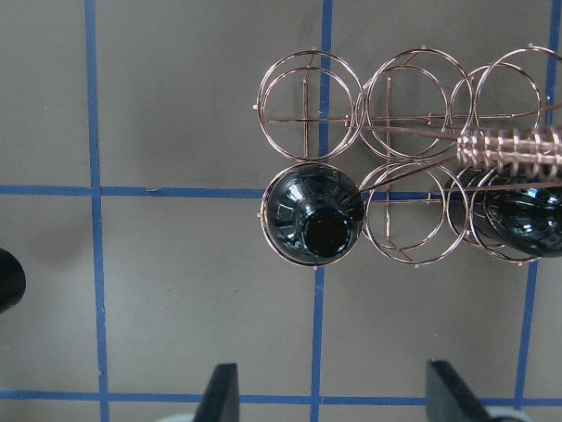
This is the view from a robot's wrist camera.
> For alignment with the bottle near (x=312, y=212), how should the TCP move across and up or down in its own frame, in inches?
You'd move 0.2 in left and 2.3 in up.
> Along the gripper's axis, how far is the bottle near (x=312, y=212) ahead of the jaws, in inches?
It's 2.3 in.
